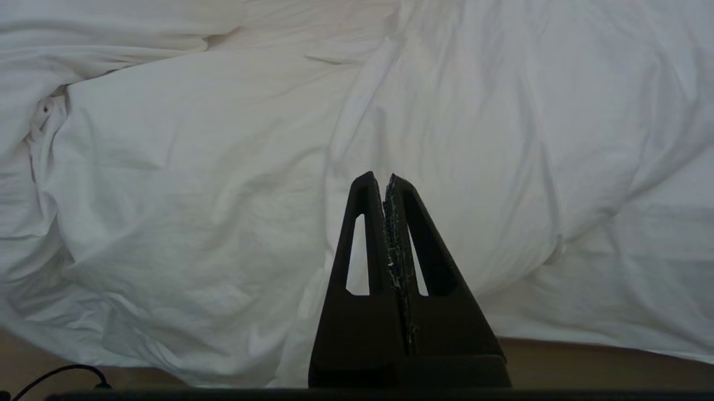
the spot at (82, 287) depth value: 47.5 centimetres
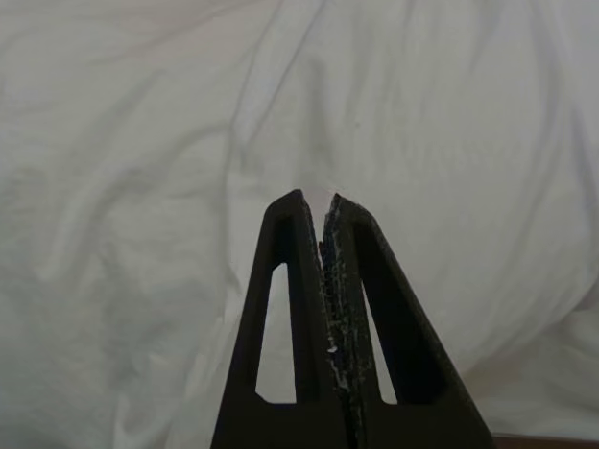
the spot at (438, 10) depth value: 43.3 centimetres
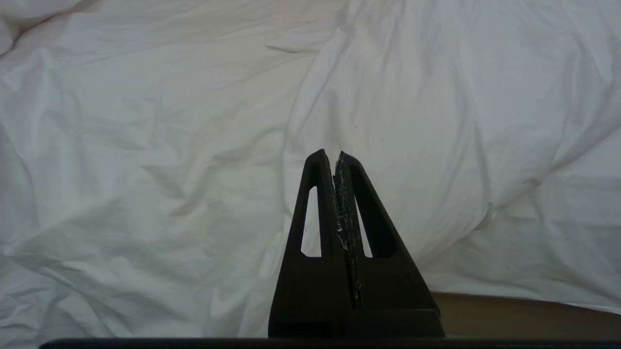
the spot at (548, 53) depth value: 37.2 centimetres
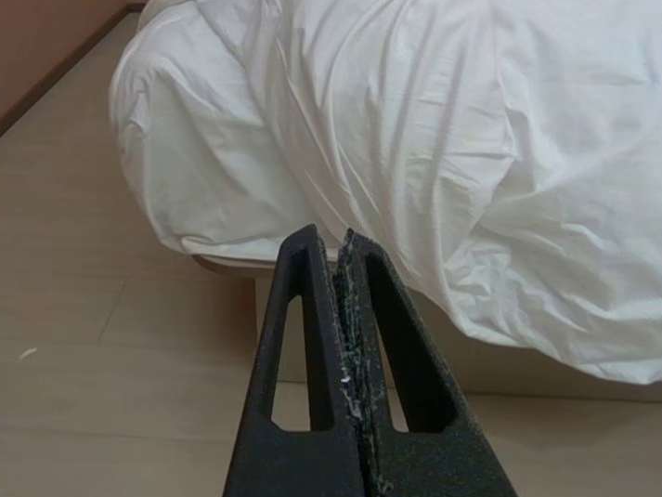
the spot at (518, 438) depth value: 96.3 centimetres
